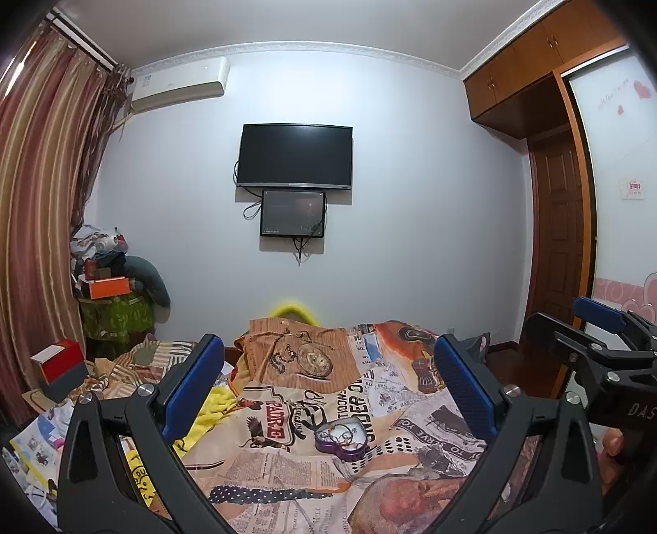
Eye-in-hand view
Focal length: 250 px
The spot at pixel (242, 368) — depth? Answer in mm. Around 775 mm.
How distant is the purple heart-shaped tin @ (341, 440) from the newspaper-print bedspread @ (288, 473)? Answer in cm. Around 12.4 cm.
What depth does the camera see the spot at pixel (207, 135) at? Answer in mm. Around 1454 mm.
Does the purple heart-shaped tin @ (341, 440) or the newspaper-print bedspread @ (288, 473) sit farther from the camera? The purple heart-shaped tin.
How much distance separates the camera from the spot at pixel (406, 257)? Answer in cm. Around 168.9 cm.
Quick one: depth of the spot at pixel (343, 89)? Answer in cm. Around 151.8 cm.
